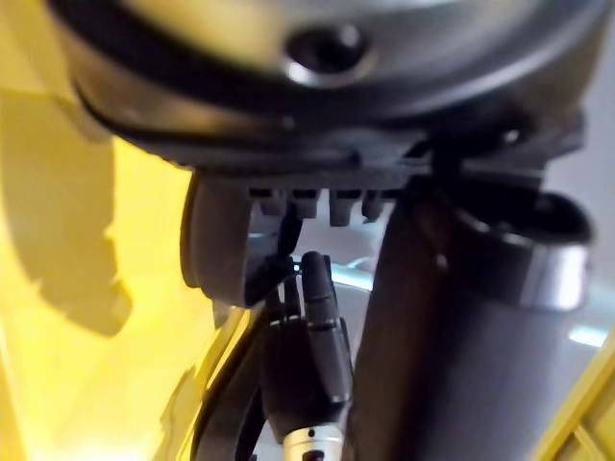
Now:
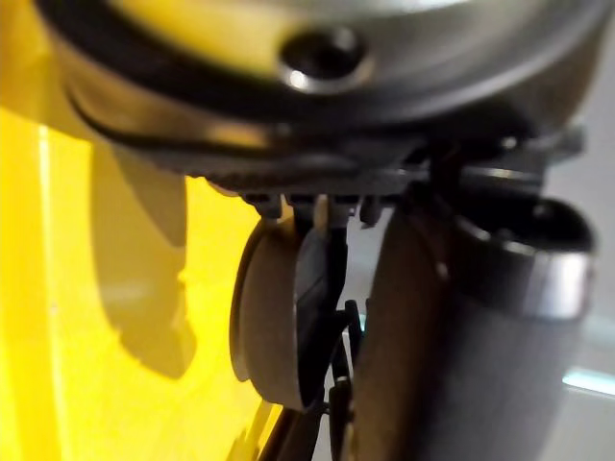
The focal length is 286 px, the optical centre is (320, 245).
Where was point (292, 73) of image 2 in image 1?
moved
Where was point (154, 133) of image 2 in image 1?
on the gripper
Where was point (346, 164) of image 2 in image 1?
on the gripper
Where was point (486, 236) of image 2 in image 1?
on the gripper
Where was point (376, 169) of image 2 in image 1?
on the gripper
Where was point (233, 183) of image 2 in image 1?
on the gripper
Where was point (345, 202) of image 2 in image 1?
on the gripper
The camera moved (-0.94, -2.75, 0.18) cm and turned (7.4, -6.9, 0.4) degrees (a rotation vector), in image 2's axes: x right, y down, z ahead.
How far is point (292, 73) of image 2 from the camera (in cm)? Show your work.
Match in image 1: it moved, so can't triangulate
Depth by eye ≈ 4.6 cm
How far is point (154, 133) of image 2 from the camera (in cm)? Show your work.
Match in image 1: it moves with the camera, so can't triangulate
Depth by eye ≈ 5.4 cm
